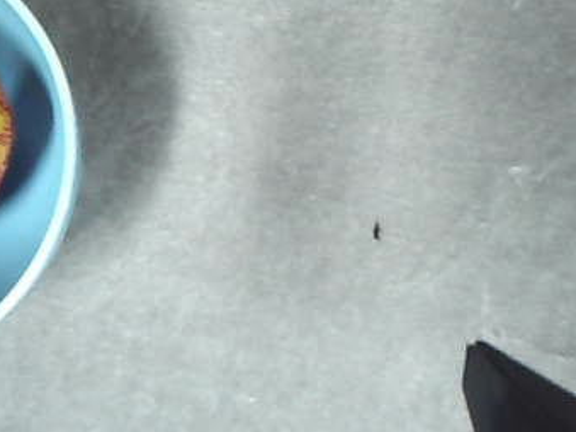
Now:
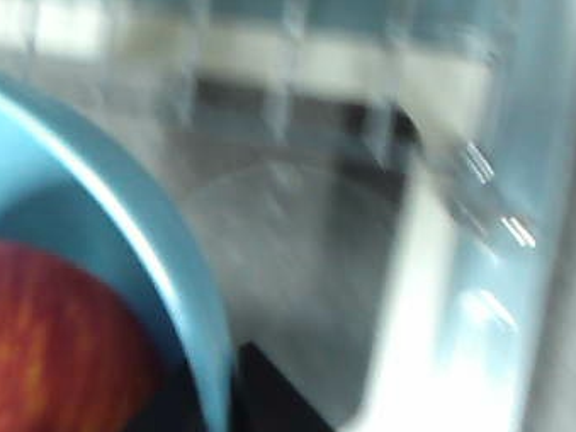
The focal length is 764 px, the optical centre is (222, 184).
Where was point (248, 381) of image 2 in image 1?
on the gripper
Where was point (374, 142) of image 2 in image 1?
out of view
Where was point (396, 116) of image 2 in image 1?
out of view
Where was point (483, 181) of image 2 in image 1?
out of view
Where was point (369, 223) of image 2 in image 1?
out of view
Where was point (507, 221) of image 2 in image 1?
out of view
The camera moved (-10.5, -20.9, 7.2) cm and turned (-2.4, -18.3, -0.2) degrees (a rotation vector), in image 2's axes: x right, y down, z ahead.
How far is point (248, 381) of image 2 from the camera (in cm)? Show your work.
Same point in image 1: it moves with the camera, so can't triangulate
Depth ≈ 10.6 cm
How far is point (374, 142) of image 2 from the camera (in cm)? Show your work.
Same point in image 1: out of view, so can't triangulate
Depth ≈ 23.1 cm
